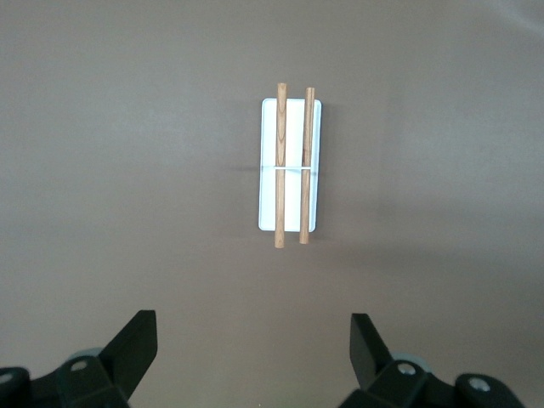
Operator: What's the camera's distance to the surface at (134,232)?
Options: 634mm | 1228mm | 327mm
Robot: 634mm
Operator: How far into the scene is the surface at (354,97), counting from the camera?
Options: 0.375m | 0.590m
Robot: 0.590m
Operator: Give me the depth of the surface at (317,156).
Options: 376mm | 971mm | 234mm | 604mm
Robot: 604mm
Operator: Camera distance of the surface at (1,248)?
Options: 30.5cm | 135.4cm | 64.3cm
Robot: 64.3cm
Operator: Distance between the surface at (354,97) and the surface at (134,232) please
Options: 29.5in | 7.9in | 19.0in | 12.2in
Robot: 19.0in
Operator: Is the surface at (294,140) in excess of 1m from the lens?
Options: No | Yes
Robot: No
